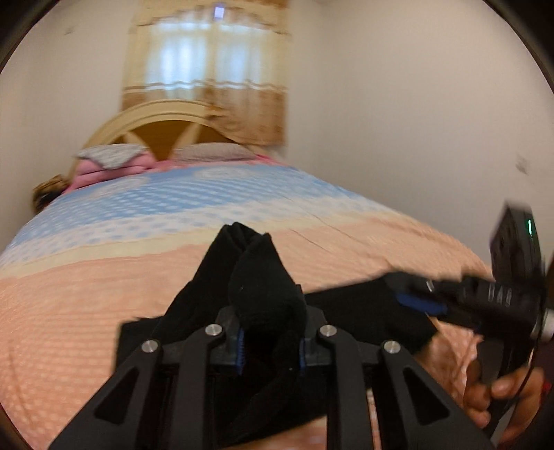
> Find the cream headboard. Give the pixel, then the depth in inches.
(162, 121), 56.1 inches
> Say the depth of the point at (249, 309).
~3.8 inches.
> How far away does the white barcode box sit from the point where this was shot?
Not in frame.
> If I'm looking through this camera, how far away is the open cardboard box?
Open cardboard box not found.
